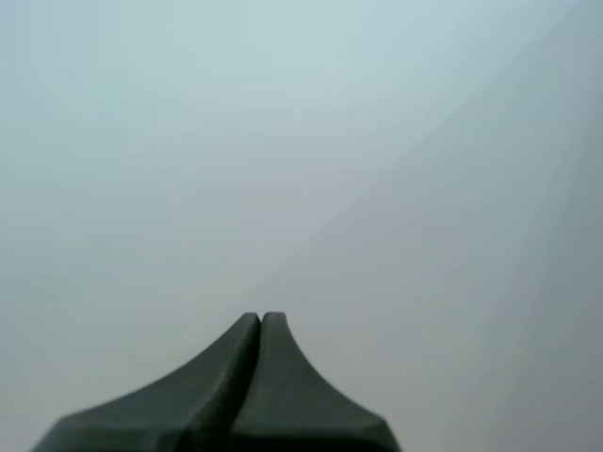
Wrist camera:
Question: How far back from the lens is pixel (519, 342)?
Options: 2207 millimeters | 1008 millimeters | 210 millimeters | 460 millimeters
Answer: 460 millimeters

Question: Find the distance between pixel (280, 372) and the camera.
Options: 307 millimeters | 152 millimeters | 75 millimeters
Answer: 75 millimeters

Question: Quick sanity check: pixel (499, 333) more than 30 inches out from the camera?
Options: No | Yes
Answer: No

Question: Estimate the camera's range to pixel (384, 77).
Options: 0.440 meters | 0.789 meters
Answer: 0.440 meters

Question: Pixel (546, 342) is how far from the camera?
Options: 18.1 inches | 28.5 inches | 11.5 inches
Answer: 18.1 inches

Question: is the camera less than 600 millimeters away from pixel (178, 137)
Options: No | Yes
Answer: Yes

